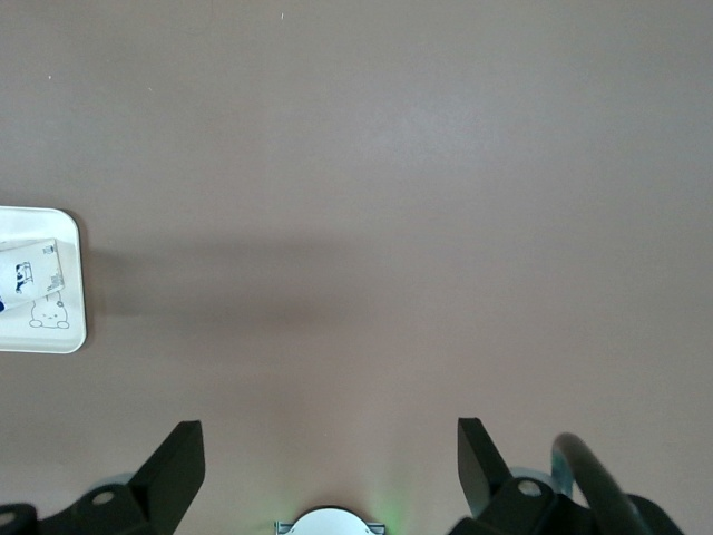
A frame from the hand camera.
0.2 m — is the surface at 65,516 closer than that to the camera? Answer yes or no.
Yes.
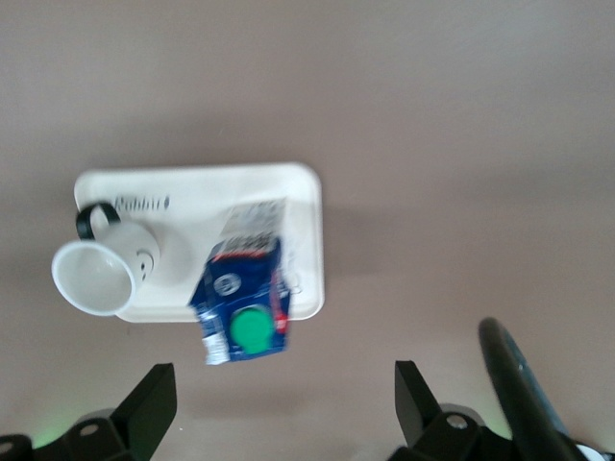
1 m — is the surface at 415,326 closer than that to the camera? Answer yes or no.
Yes.
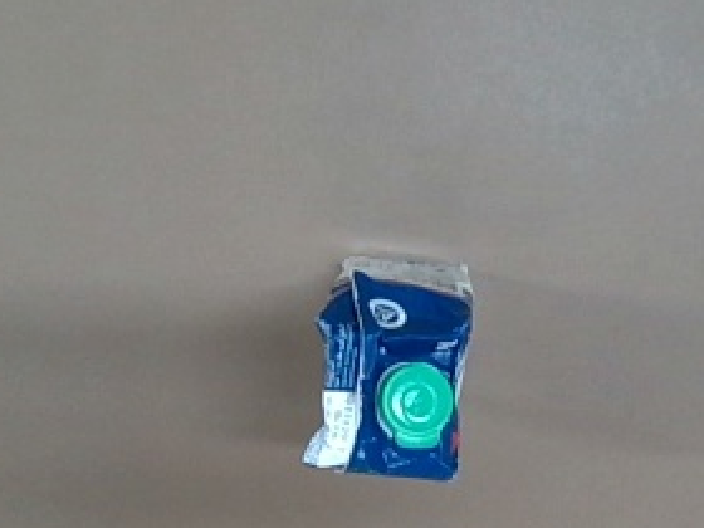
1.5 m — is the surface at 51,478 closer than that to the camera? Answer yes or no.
Yes.
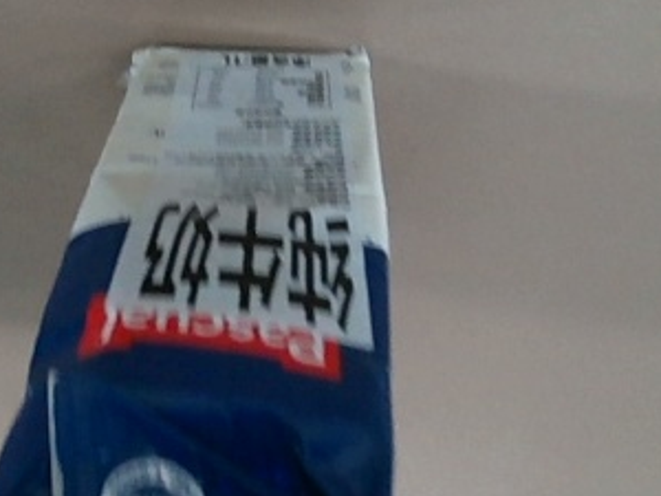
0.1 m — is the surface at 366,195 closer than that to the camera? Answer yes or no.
No.
